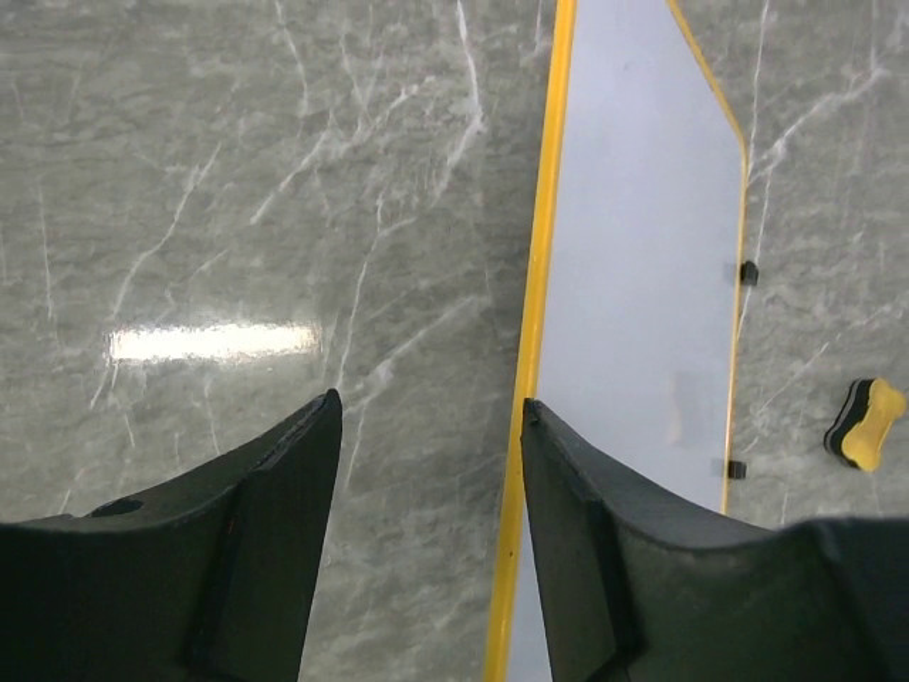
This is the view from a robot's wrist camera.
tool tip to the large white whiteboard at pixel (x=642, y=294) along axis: 11 cm.
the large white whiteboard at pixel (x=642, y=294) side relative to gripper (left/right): Right.
